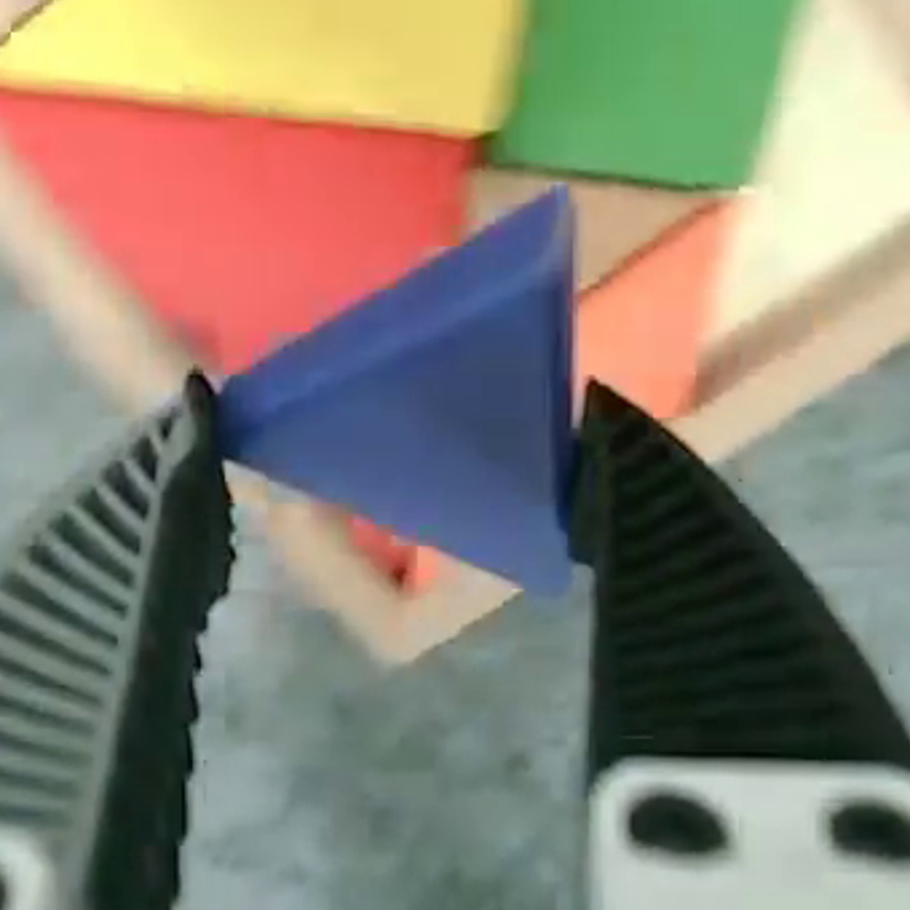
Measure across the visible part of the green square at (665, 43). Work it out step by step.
Real span ~ 3.5 cm
Edges: (533, 9), (777, 72)
Span in the image = sqrt((777 - 533)**2 + (72 - 9)**2) = 252 px
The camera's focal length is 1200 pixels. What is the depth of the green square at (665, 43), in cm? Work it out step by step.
Depth = focal length * real span / span in the image = 1200 * 3.5 / 252 = 16.7 cm
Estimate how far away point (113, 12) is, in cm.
16.3
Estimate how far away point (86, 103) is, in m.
0.168
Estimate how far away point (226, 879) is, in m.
0.227
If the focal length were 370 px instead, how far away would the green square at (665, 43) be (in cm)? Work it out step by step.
Depth = focal length * real span / span in the image = 370 * 3.5 / 252 = 5.1 cm
